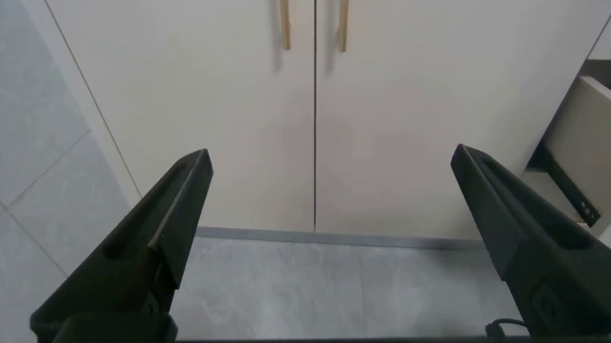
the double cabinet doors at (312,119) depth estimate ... 22.0 inches
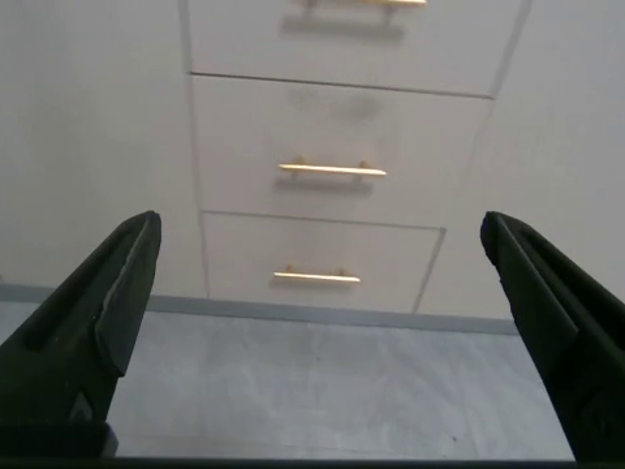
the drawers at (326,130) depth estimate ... 22.4 inches
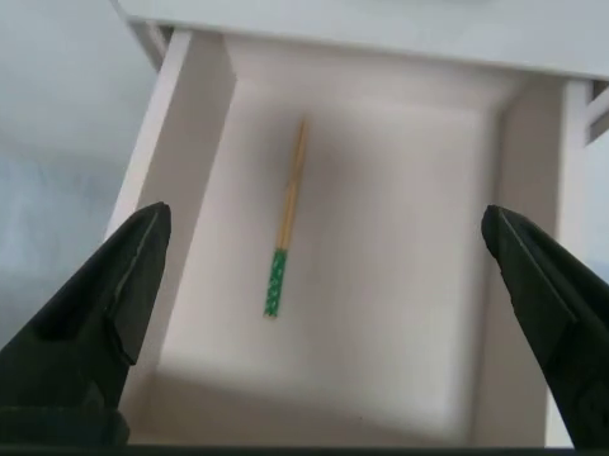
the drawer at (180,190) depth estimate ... 15.7 inches
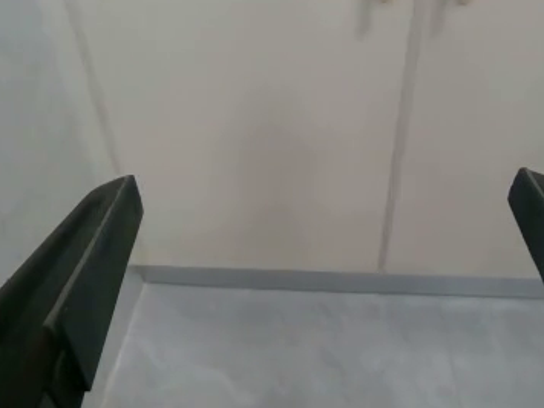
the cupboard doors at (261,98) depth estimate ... 24.7 inches
